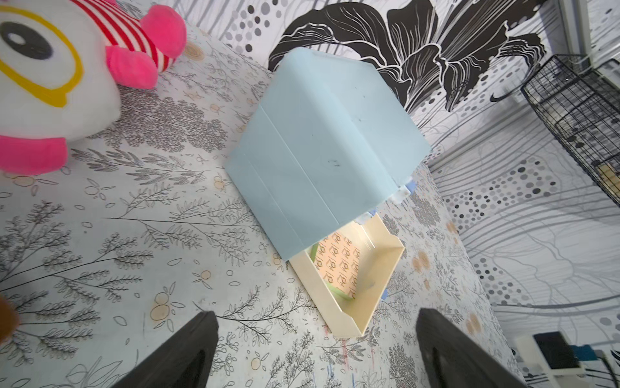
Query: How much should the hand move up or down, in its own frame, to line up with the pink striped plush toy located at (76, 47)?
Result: 10.6 centimetres up.
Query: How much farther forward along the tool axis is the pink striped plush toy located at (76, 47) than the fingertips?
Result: Roughly 12.8 centimetres.
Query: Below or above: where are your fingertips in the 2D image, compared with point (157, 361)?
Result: Above.
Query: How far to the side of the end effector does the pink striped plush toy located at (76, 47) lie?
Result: 17.6 centimetres left.
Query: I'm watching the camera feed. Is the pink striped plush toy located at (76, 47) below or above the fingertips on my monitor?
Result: Above.
